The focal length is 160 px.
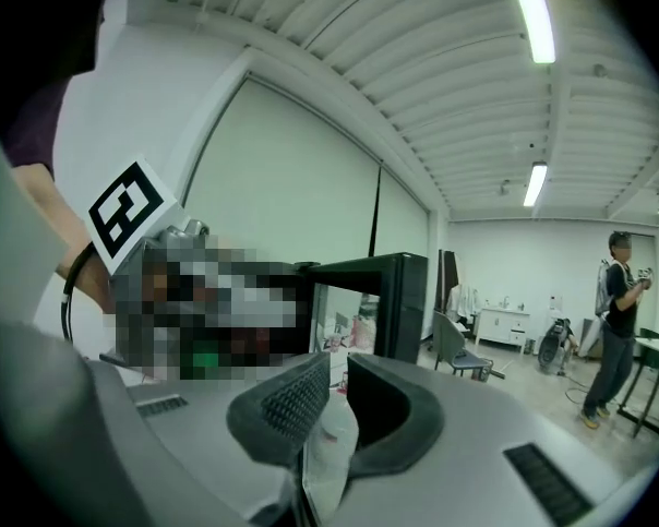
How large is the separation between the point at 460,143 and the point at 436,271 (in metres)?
2.20

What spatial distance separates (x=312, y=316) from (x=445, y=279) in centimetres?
320.4

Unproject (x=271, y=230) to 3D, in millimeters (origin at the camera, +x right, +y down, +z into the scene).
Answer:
(-415, -233, 1133)

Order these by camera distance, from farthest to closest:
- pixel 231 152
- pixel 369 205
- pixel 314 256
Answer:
1. pixel 369 205
2. pixel 314 256
3. pixel 231 152

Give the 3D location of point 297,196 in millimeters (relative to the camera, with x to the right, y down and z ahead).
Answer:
(-257, -527, 1251)

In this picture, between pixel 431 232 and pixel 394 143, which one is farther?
pixel 431 232

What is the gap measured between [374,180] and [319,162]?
850mm

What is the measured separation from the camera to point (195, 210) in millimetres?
808

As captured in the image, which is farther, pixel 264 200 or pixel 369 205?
pixel 369 205

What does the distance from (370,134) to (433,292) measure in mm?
2829

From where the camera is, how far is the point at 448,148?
5.481 feet

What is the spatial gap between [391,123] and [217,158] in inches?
75.04

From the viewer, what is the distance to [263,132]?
1.02 metres

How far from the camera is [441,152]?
69.99 inches

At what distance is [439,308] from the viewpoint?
8.950 feet

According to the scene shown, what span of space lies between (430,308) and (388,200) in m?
2.20

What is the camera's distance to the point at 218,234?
905 mm

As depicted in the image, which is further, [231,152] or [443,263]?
[443,263]

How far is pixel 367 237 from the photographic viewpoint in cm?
182.9

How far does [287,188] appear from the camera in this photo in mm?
1190

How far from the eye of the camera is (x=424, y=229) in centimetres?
288.7

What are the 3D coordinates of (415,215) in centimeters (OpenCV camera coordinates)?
(147.7, -84.6, 260.0)

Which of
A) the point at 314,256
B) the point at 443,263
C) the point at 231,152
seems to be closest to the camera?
the point at 231,152
